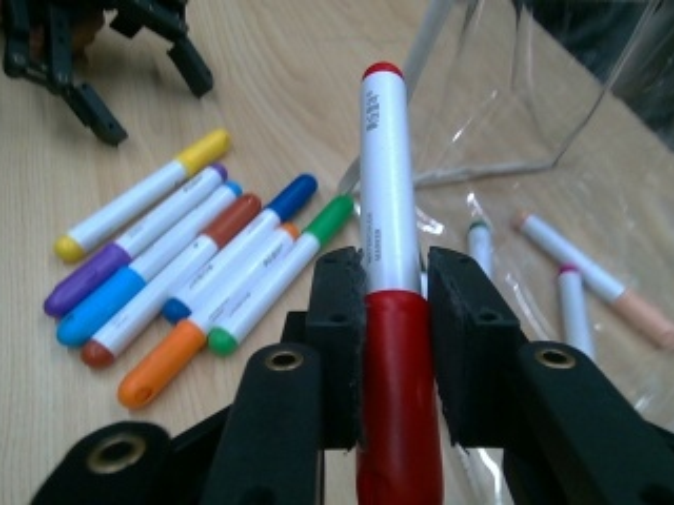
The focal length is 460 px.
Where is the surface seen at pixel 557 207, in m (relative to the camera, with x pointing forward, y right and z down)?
(0.361, 0.178, -0.036)

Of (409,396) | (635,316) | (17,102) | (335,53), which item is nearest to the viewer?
(409,396)

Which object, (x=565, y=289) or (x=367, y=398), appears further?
(x=565, y=289)

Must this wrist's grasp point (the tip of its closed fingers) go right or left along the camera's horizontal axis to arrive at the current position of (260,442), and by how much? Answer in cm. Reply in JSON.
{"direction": "left", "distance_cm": 2.3}

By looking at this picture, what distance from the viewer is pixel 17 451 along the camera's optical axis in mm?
203

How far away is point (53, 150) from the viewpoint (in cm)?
30.8

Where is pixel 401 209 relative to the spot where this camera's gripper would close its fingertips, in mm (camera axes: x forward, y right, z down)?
(17, 5, -21)

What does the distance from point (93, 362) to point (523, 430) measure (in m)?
0.21

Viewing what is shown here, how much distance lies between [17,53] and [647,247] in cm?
45.5

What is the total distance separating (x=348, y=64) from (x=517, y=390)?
0.41 meters

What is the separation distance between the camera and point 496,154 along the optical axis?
0.39 meters

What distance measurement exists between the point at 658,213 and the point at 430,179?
0.681 feet

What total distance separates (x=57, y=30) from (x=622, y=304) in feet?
1.33

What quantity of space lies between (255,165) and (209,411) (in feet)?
0.58

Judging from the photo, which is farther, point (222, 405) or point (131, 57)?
point (131, 57)

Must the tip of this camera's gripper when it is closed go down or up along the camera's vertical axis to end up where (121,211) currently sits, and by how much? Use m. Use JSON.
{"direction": "up", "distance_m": 0.033}

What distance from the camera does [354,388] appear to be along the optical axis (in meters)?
0.08

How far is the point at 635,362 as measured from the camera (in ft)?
0.93

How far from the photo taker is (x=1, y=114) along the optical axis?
0.32 m

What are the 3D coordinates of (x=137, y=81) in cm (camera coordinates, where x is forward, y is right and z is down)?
(36.5, -15.6, -13.5)

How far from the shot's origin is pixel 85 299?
234 millimetres

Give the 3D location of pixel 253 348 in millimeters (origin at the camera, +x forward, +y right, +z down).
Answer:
(248, -44, 52)

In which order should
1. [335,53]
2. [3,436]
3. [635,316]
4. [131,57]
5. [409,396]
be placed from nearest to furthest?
[409,396], [3,436], [635,316], [131,57], [335,53]

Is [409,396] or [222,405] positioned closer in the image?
[409,396]

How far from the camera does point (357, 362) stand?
78 millimetres

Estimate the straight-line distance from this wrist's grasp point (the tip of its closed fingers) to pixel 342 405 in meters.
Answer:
0.04

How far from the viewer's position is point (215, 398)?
229 millimetres
